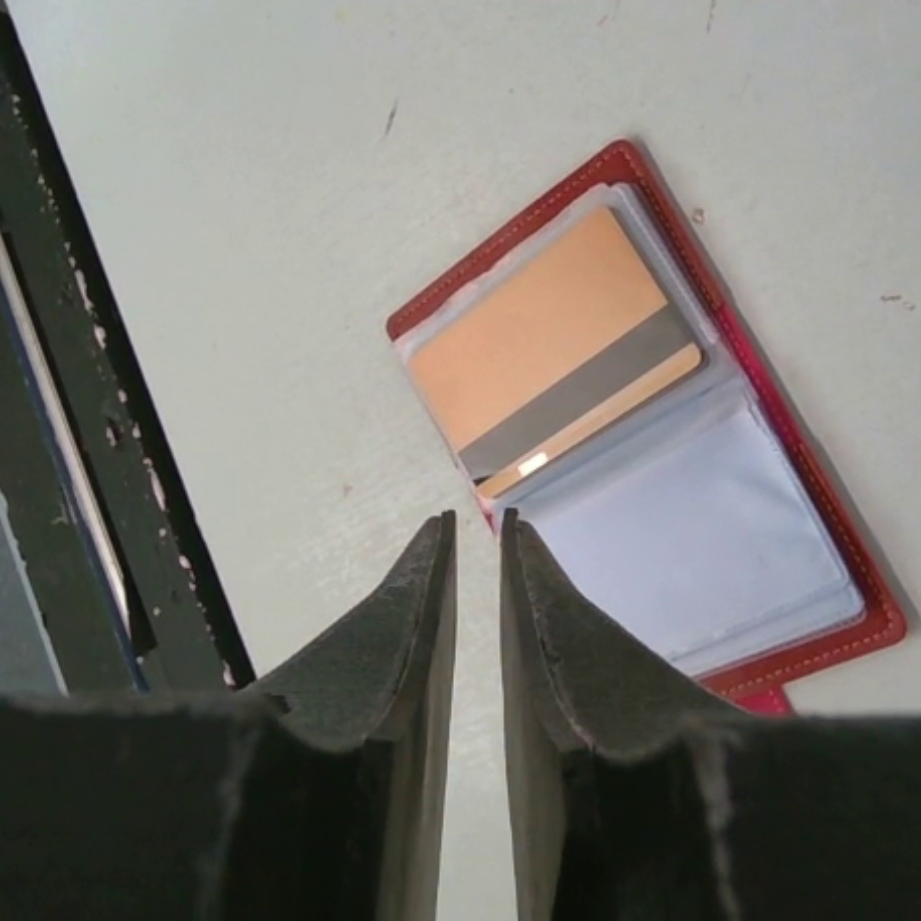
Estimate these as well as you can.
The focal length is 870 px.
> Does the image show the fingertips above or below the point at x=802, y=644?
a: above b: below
a
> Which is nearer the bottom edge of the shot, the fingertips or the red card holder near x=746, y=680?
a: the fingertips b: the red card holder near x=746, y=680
b
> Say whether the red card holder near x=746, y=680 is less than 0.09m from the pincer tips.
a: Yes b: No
b
